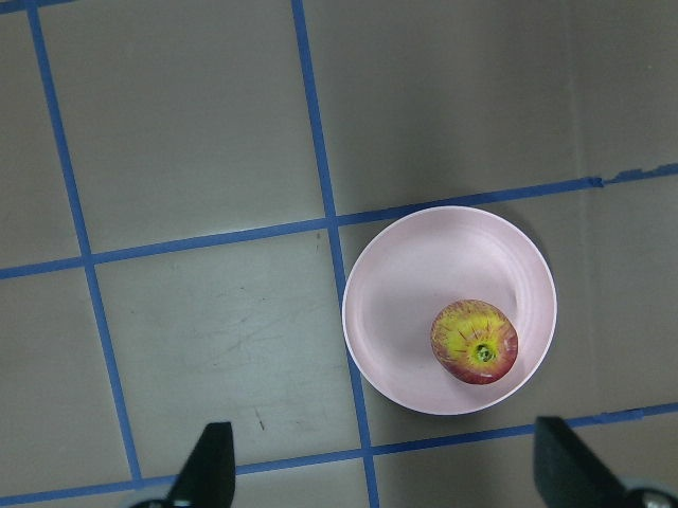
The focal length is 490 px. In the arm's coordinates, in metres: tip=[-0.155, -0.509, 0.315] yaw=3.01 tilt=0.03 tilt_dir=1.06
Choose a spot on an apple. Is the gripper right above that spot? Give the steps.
Apple: pixel (474, 341)
Going straight down, the gripper lands at: (358, 274)
Offset right in the image: about 0.095 m
Offset up in the image: about -0.050 m
Image right, in the arm's axes = (cos(yaw), sin(yaw)) = (cos(3.01), sin(3.01)) = (-0.991, 0.131)
Image up, in the arm's axes = (-sin(yaw), cos(yaw)) = (-0.131, -0.991)
Move = offset right * image right + offset up * image up = 0.095 * (-0.991, 0.131) + (-0.050) * (-0.131, -0.991) = (-0.088, 0.062) m
New position = tip + move = (-0.155, -0.509) + (-0.088, 0.062) = (-0.243, -0.447) m
Distance to move = sqrt((-0.088)^2 + 0.062^2) = 0.108 m
Lined up (within 0.02 m)? 0.108 >= 0.02, so no
